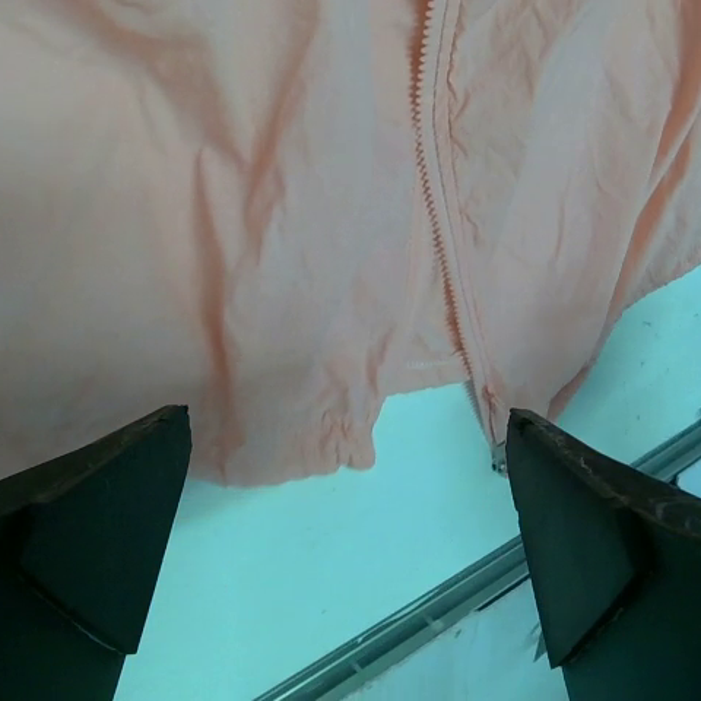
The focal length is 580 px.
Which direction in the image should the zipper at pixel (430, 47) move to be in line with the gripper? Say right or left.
left

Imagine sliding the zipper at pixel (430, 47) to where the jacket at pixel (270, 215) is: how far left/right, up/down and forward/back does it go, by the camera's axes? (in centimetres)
left by 6.7, down by 7.8 and back by 1.6

